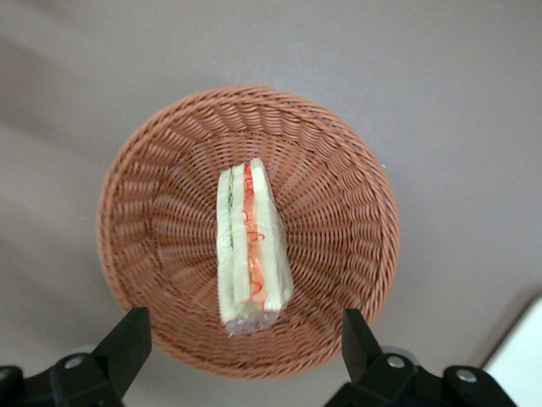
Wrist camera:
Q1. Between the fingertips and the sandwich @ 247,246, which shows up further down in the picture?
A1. the fingertips

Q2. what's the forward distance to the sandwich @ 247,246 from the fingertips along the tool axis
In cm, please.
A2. roughly 10.7 centimeters

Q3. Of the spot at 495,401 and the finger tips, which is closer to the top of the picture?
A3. the finger tips

